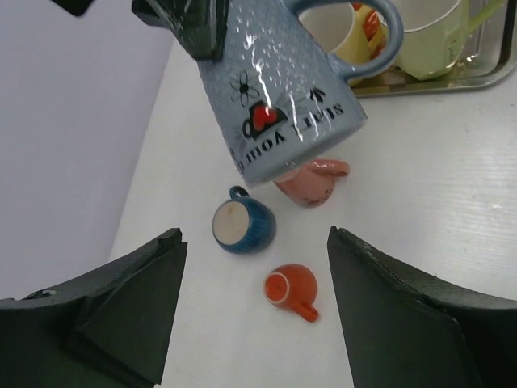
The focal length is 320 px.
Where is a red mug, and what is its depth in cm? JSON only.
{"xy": [309, 185], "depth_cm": 39.7}
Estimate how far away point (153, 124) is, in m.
0.71
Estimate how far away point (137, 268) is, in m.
0.10
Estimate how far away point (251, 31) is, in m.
0.14
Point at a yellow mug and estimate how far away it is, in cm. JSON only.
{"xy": [334, 24], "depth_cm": 40.4}
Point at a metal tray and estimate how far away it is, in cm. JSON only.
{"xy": [489, 56], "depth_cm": 36.9}
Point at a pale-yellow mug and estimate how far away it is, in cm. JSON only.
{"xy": [439, 26], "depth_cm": 30.3}
